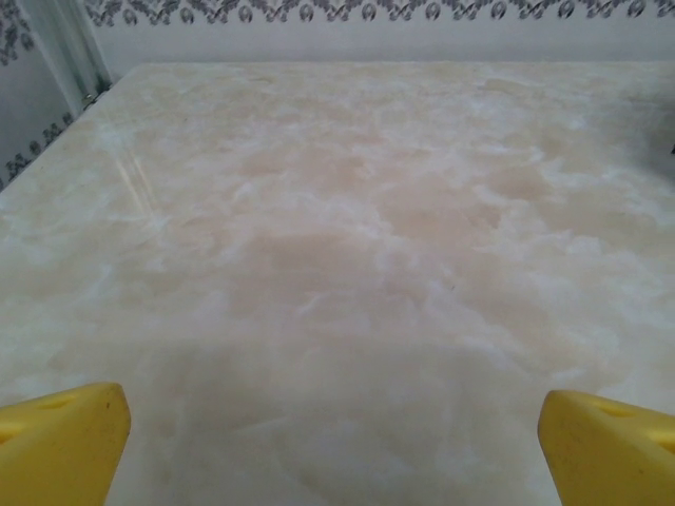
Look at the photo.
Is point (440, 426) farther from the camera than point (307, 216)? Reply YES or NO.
NO
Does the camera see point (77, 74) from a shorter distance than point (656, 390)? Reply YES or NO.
NO
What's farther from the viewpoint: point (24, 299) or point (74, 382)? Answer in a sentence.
Comparing point (24, 299) with point (74, 382), the object at greater depth is point (24, 299).
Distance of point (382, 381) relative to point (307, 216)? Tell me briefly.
Straight-line distance, point (307, 216) to point (382, 381): 11.5 cm.
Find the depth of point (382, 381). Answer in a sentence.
Point (382, 381) is at a depth of 17.6 cm.
